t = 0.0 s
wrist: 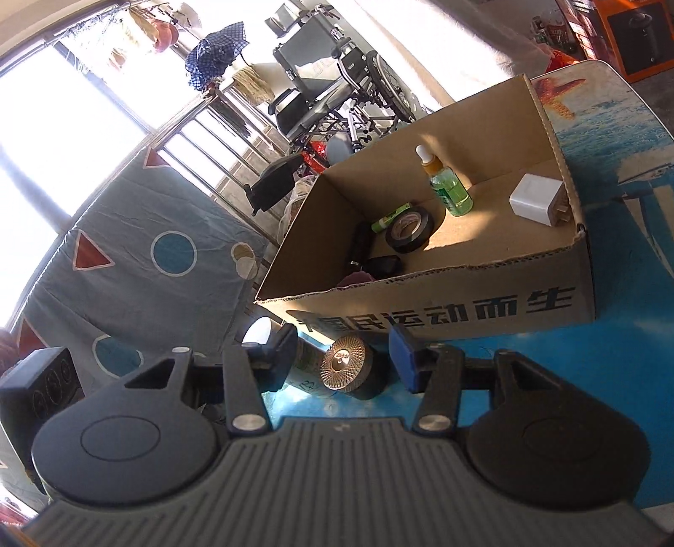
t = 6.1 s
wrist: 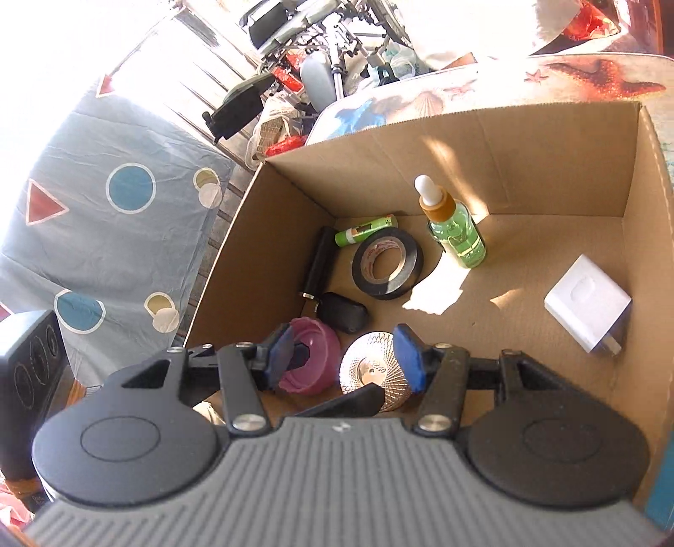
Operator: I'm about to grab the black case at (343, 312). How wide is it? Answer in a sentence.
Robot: That'd be about 34 mm.
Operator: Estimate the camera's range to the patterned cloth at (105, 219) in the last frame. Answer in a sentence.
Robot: Its depth is about 999 mm.
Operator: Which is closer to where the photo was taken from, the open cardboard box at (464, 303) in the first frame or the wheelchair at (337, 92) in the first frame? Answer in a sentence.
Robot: The open cardboard box is closer.
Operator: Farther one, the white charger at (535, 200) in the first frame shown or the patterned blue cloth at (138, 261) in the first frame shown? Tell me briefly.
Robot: The patterned blue cloth, I'd say.
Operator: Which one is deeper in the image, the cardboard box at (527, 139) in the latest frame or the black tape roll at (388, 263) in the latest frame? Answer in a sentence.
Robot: The black tape roll is further.
